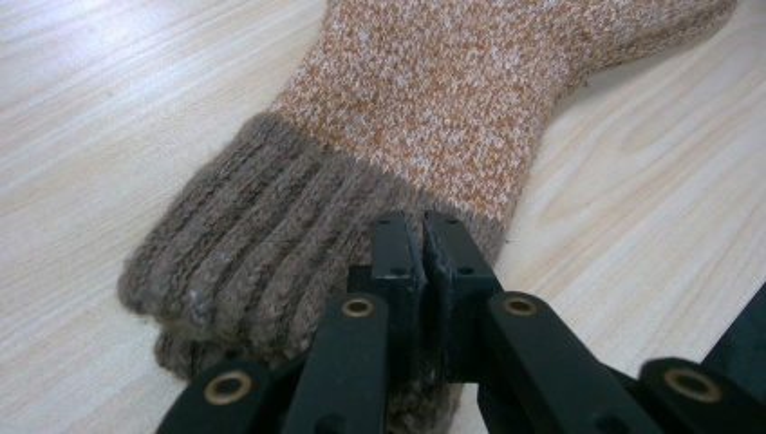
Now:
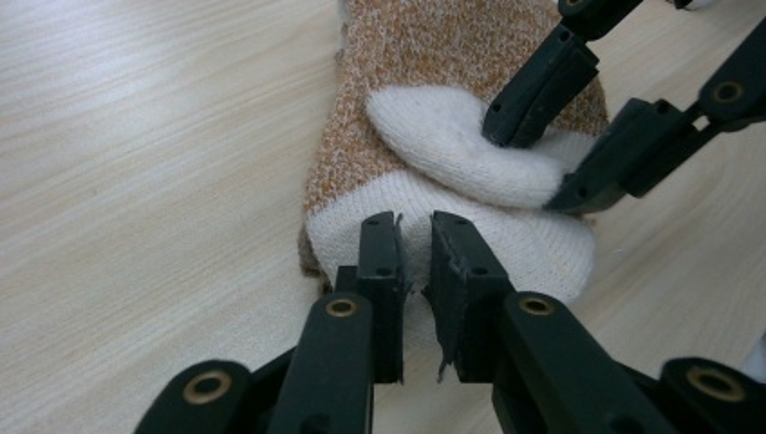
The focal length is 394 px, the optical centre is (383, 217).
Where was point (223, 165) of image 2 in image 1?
[241, 63]
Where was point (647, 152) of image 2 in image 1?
moved
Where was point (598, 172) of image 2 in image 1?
moved
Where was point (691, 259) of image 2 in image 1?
[744, 150]
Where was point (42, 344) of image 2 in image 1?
[79, 241]
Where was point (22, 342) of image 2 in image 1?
[60, 240]
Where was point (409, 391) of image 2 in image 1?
hidden
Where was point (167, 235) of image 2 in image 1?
[190, 135]
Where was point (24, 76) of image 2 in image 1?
out of view
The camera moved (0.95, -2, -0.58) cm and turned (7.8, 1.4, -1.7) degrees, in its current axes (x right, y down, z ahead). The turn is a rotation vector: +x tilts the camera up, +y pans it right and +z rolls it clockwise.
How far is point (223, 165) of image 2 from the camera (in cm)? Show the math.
In image 1: (241, 63)
Lens distortion: small
With the camera's turn undone = (241, 63) rotated by (-7.8, -1.4, 1.7) degrees = (240, 117)
Shift in y = 117 - 165 = -48 px
Pixels from centre = 117 - 217 = -100 px
Depth = (focal length × move down - pixels from centre × move ahead) / shift = (394 × (-2) - (-100) × (-0.58)) / (-48) = (-788 - 58) / (-48) = -846 / (-48) = 17.6 cm
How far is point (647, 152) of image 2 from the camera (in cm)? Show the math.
In image 1: it moved, so can't triangulate
Estimated depth ≈ 10.7 cm
